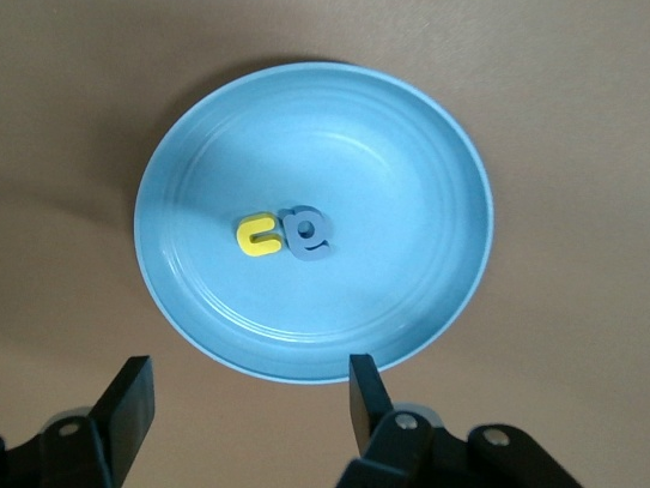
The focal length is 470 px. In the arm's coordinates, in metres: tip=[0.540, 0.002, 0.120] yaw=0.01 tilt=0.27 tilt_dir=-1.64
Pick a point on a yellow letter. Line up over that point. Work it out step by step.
Yellow letter: at (261, 223)
Where the gripper would land: (264, 231)
Gap right in the image ≈ -0.002 m
Gap up in the image ≈ 0.005 m
Image right, in the arm's axes = (cos(yaw), sin(yaw)) = (cos(0.01), sin(0.01)) = (1.000, 0.010)
Image up, in the arm's axes = (-sin(yaw), cos(yaw)) = (-0.010, 1.000)
Move = gap right · image right + gap up · image up = -0.002 · (1.000, 0.010) + 0.005 · (-0.010, 1.000) = (-0.002, 0.005) m
Goal = tip + move = (0.540, 0.002) + (-0.002, 0.005) = (0.538, 0.007) m
Length of the move = √((-0.002)² + 0.005²) = 0.005 m
Lined up before the move (within 0.02 m)? 0.005 < 0.02, so yes
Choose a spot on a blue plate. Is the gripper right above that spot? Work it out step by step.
Blue plate: at (344, 140)
Where the gripper would land: (264, 231)
Gap right in the image ≈ 0.045 m
Gap up in the image ≈ 0.053 m
Image right, in the arm's axes = (cos(yaw), sin(yaw)) = (cos(0.01), sin(0.01)) = (1.000, 0.010)
Image up, in the arm's axes = (-sin(yaw), cos(yaw)) = (-0.010, 1.000)
Move = gap right · image right + gap up · image up = 0.045 · (1.000, 0.010) + 0.053 · (-0.010, 1.000) = (0.044, 0.053) m
Goal = tip + move = (0.540, 0.002) + (0.044, 0.053) = (0.584, 0.055) m
Length of the move = √(0.044² + 0.053²) = 0.069 m
Lined up (within 0.02 m)? 0.069 ≥ 0.02, so no
